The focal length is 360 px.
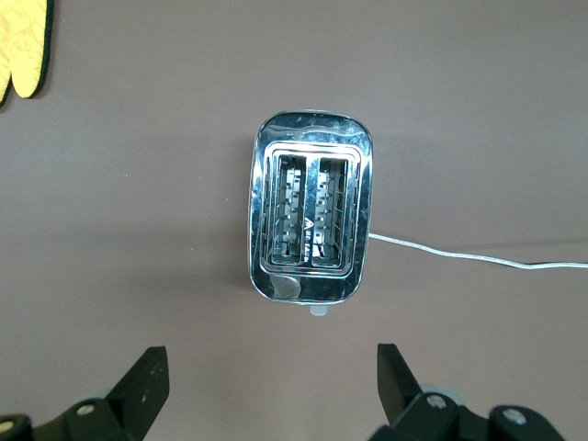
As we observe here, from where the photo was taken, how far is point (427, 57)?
60.2 cm

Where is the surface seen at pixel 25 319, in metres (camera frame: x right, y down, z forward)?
(-0.498, 0.179, 0.648)

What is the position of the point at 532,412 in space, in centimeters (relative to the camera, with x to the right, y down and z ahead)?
(6.5, 5.3, 9.7)

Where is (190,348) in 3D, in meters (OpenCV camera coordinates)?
(-0.196, 0.235, 0.658)

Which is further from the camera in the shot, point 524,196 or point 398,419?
point 524,196

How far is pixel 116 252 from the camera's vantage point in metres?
0.64

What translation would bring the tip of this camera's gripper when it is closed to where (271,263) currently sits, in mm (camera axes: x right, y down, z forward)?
(-21, -6, 303)

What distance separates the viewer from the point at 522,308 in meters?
0.65

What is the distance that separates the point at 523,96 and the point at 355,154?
381 mm

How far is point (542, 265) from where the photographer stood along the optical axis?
639 millimetres

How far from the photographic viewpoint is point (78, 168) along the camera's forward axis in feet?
2.03

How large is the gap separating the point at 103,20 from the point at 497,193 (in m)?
0.74

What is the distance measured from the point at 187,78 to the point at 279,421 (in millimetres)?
648

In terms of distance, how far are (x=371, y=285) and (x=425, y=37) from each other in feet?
1.44

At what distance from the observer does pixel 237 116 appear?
613 mm

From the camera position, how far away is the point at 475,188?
0.63m

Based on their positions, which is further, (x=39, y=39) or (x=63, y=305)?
(x=63, y=305)

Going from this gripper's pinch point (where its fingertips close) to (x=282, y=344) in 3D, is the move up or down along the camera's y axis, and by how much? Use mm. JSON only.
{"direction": "down", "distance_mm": 168}

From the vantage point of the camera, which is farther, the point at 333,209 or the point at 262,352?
the point at 262,352

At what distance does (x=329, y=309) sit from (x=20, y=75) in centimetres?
66.4

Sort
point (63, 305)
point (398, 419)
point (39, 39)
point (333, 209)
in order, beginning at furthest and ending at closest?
1. point (63, 305)
2. point (39, 39)
3. point (333, 209)
4. point (398, 419)

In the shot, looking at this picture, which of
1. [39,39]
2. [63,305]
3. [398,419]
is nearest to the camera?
[398,419]

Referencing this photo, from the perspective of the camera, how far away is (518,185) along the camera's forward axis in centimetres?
62.5

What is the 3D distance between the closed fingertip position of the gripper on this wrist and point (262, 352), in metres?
0.53

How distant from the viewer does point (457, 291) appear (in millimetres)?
646

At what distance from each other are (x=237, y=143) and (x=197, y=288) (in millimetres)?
269

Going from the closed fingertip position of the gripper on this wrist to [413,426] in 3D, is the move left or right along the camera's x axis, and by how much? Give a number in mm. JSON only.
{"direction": "right", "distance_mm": 42}
